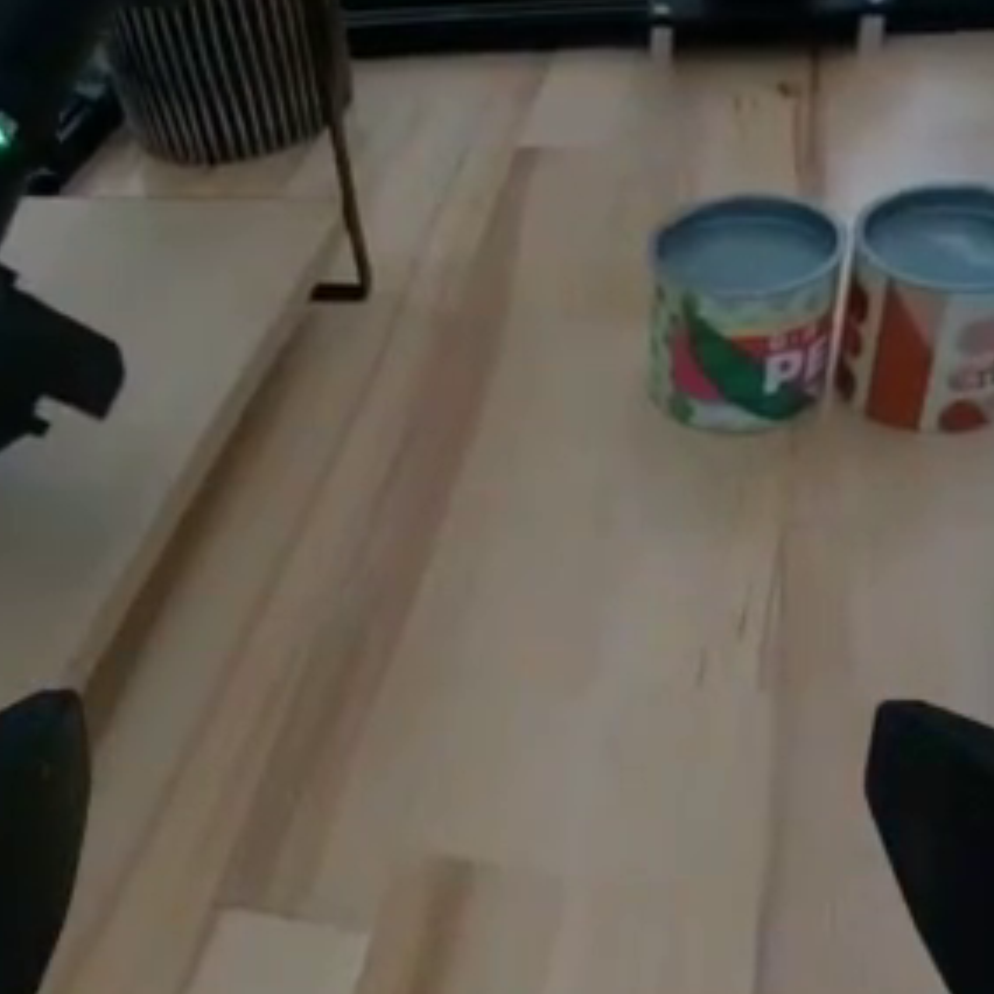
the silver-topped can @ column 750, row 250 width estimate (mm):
59
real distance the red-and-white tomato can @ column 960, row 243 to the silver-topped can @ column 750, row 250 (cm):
6.7
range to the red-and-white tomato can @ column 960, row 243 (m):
0.371
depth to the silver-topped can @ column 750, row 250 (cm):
38.5
